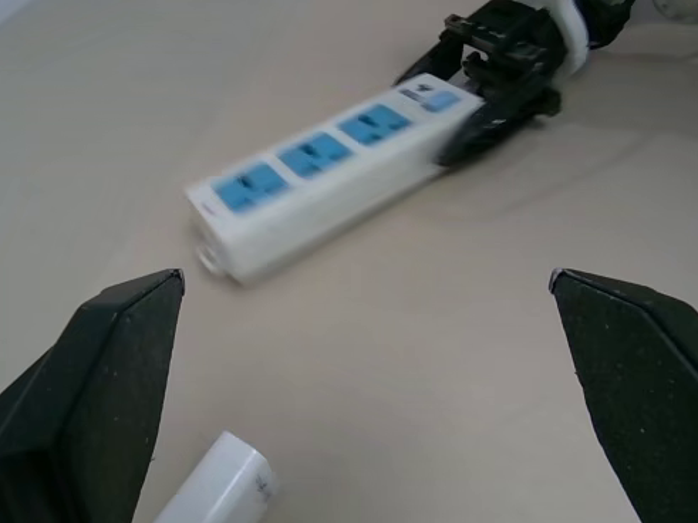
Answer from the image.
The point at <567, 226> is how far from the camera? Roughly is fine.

roughly 0.30 metres

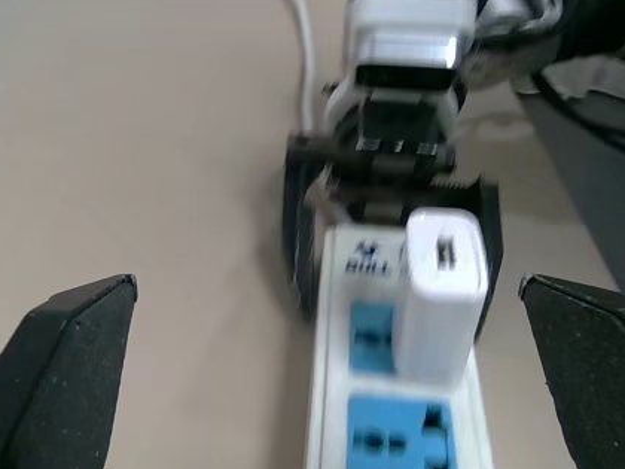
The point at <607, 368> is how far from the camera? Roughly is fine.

roughly 0.08 metres

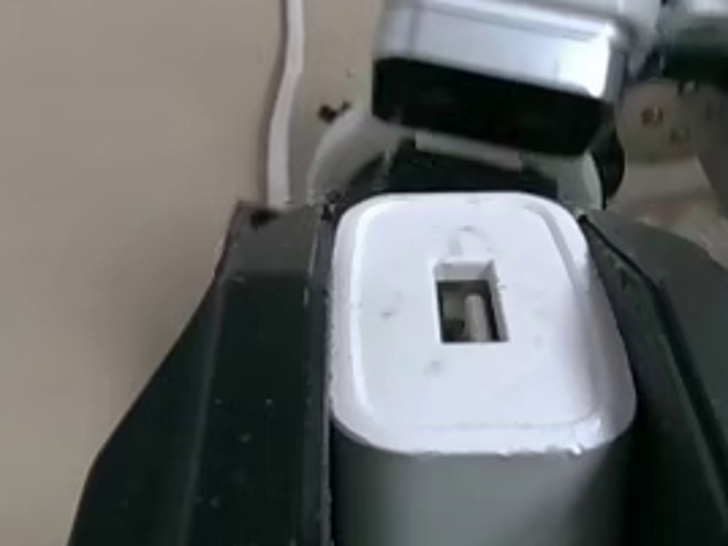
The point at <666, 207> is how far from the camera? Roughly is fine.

roughly 0.34 metres

